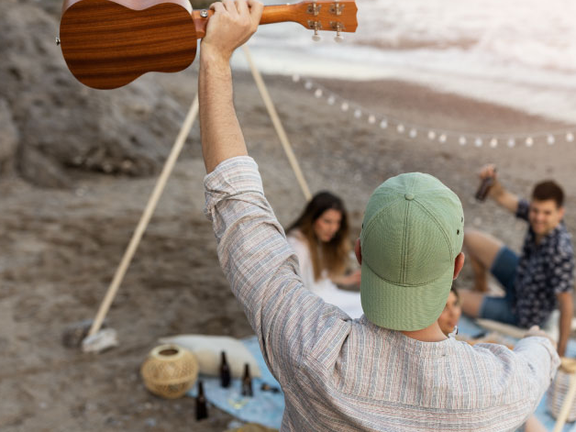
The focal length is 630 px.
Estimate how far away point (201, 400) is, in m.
3.107
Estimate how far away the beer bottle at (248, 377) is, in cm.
326.6
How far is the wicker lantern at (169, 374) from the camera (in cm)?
313.7
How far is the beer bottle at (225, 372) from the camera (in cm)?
332.4
